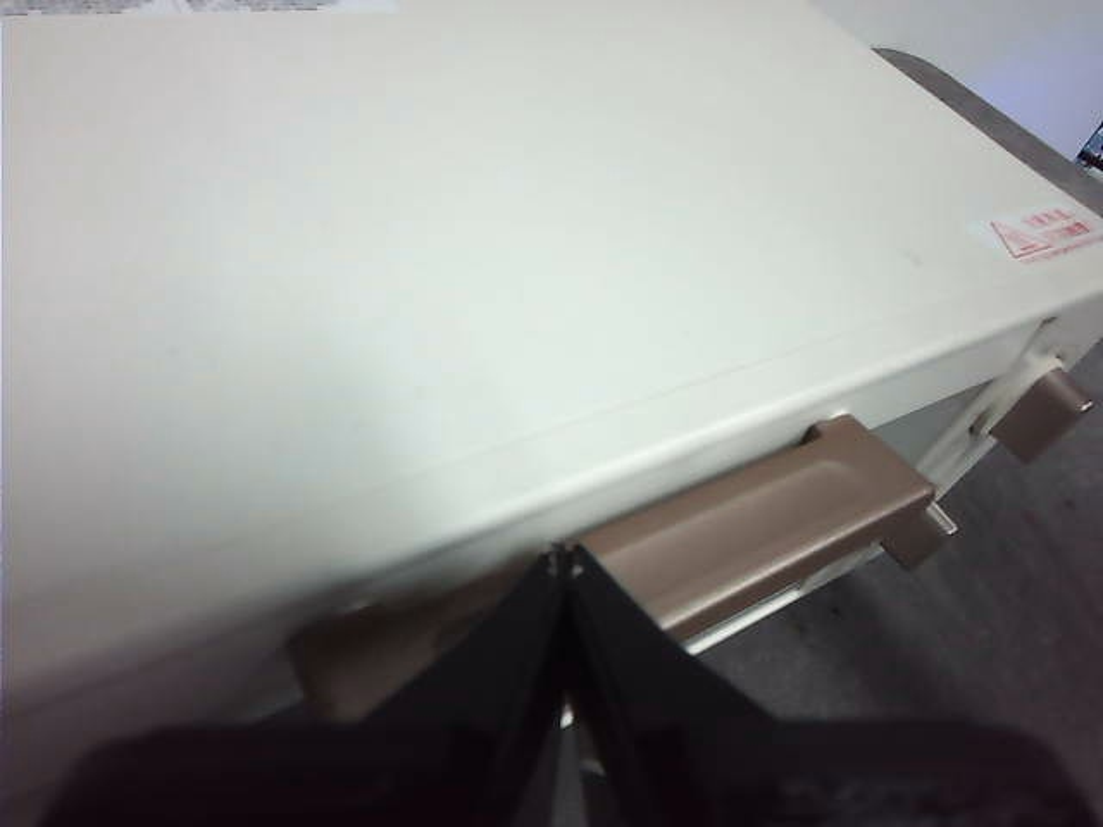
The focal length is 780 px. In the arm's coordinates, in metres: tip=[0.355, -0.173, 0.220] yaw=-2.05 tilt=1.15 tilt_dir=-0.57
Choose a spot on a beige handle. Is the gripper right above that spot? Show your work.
Beige handle: pixel (759, 526)
Going straight down, the gripper lands at: (564, 620)
Offset right in the picture ≈ 0.039 m
Offset up in the picture ≈ 0.028 m
Picture right, in the arm's axes = (cos(yaw), sin(yaw)) = (cos(-2.05), sin(-2.05)) = (-0.461, -0.887)
Picture up, in the arm's axes = (-sin(yaw), cos(yaw)) = (0.887, -0.461)
Move = offset right × picture right + offset up × picture up = 0.039 × (-0.461, -0.887) + 0.028 × (0.887, -0.461) = (0.007, -0.048) m
Goal = tip + move = (0.355, -0.173) + (0.007, -0.048) = (0.362, -0.221) m
Distance to move = √(0.007² + (-0.048)²) = 0.049 m
Lined up (within 0.02 m)? 0.049 ≥ 0.02, so no
